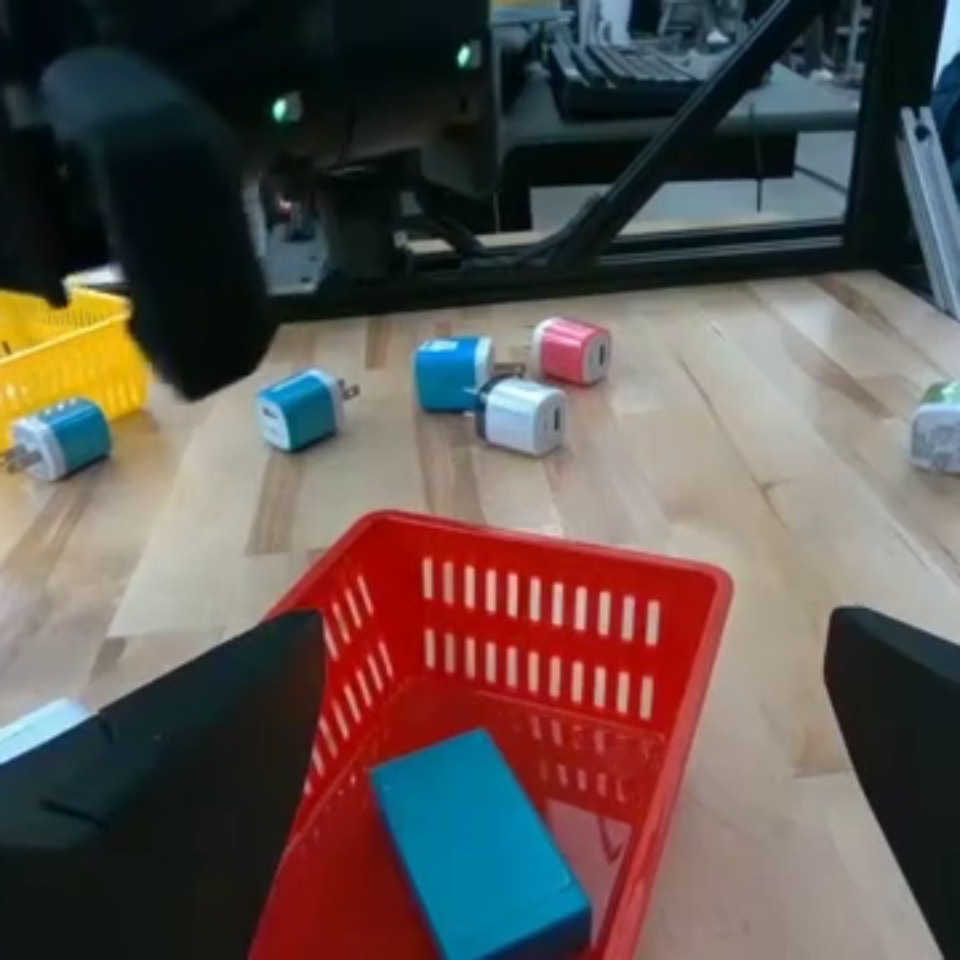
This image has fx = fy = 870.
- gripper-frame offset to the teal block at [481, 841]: Left 1.5 centimetres, down 9.7 centimetres, forward 7.1 centimetres.
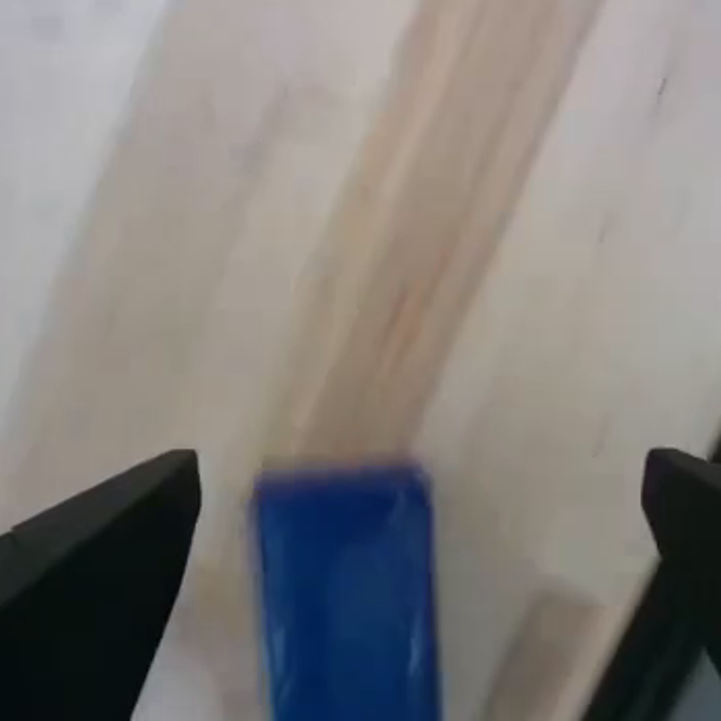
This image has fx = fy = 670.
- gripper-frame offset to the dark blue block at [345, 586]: Left 1.4 centimetres, down 3.0 centimetres, forward 0.9 centimetres.
